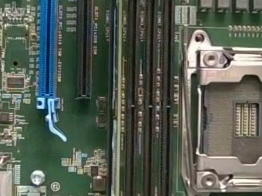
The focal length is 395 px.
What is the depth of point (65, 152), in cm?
23.1
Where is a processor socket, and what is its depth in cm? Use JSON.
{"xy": [245, 113], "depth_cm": 23.3}
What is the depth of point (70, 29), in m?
0.233
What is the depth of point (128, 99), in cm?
23.0
